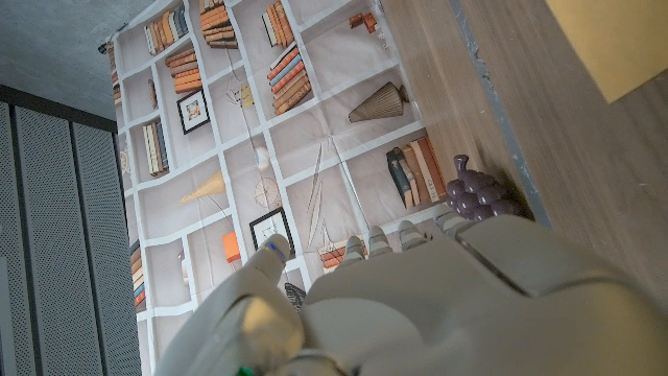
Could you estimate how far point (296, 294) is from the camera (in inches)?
19.38

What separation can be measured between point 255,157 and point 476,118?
0.461 metres

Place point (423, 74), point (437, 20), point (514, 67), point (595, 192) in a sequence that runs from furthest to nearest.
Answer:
point (423, 74), point (437, 20), point (514, 67), point (595, 192)

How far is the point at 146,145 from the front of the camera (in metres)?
0.659

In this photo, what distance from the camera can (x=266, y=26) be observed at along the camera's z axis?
598 millimetres

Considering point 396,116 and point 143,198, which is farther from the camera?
point 143,198

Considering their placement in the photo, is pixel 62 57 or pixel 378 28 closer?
pixel 378 28

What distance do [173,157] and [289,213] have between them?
1.236 feet

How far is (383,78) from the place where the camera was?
0.505 metres

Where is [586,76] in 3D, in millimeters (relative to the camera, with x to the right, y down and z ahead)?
(144, -65, 133)

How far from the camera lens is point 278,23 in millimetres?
589

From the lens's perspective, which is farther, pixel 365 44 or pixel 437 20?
pixel 365 44

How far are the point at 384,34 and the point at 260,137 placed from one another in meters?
0.357

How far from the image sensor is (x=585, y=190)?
0.515 feet

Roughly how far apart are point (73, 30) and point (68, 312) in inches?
38.84

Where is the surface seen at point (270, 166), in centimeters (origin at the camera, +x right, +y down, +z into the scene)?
(-15.1, -7.0, 54.6)

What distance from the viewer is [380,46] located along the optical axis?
20.26 inches

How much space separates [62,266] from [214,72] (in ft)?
3.376

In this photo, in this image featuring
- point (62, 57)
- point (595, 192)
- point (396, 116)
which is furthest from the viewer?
point (62, 57)

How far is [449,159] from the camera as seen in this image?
0.398 m

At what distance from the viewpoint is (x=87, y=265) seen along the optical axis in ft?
3.318

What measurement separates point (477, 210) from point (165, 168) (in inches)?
28.67

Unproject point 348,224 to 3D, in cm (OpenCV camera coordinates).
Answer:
(2.8, 4.8, 48.5)
